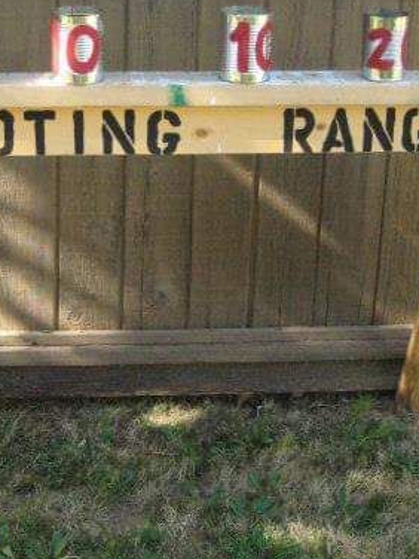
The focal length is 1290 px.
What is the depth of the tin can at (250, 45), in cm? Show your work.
Endpoints: (247, 9), (244, 83)
Real span ~ 15.8 cm
Span in the image = sqrt((247 - 244)**2 + (83 - 9)**2) = 74 px
Distance = focal length * real span / span in the image = 1290 * 15.8 / 74 = 275.4 cm
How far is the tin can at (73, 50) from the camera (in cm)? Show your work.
Endpoints: (76, 9), (76, 83)
Real span ~ 15.4 cm
Span in the image = 83 - 9 = 74 px
Distance = focal length * real span / span in the image = 1290 * 15.4 / 74 = 268.5 cm
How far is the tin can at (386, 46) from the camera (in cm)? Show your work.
Endpoints: (388, 11), (381, 81)
Real span ~ 15.1 cm
Span in the image = sqrt((388 - 381)**2 + (81 - 11)**2) = 70 px
Distance = focal length * real span / span in the image = 1290 * 15.1 / 70 = 278.3 cm
